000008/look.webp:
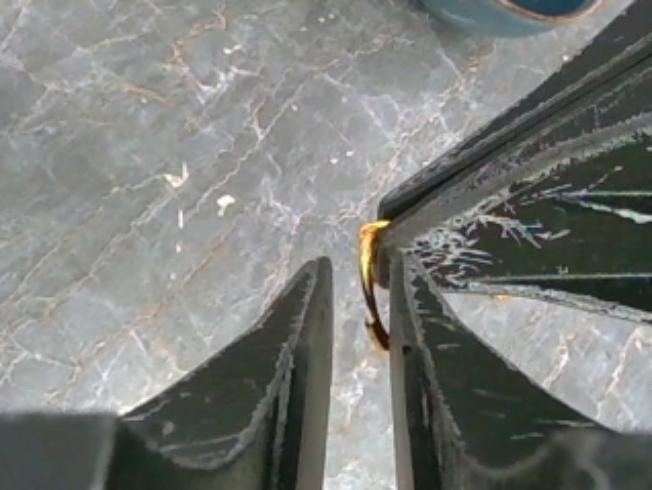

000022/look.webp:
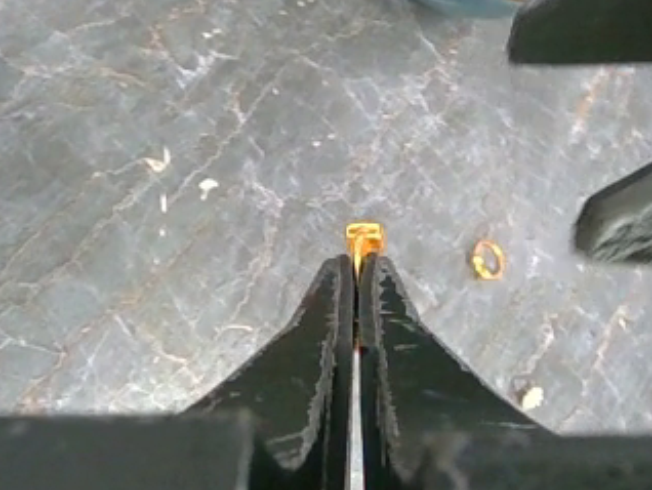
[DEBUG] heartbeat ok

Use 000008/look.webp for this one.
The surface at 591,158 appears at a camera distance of 131 mm.
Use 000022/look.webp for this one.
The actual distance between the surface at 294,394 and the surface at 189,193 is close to 284 mm.
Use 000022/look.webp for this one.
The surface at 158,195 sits 355 mm from the camera.
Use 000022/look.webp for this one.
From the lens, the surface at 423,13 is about 461 mm away.
